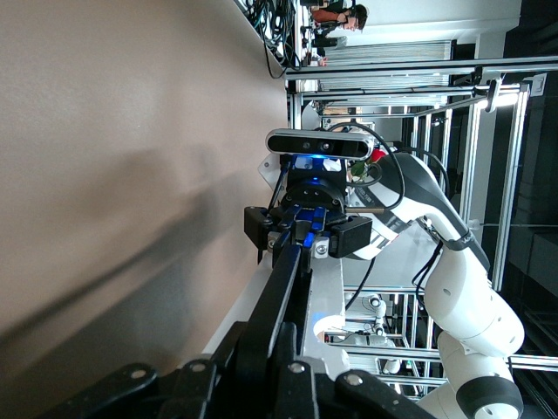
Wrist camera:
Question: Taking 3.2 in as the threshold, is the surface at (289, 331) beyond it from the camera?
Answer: Yep.

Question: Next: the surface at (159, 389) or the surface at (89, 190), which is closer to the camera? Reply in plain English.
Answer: Between the surface at (89, 190) and the surface at (159, 389), the nearer to the camera turns out to be the surface at (159, 389).

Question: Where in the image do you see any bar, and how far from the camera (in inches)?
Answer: (283, 292), 6.7 in

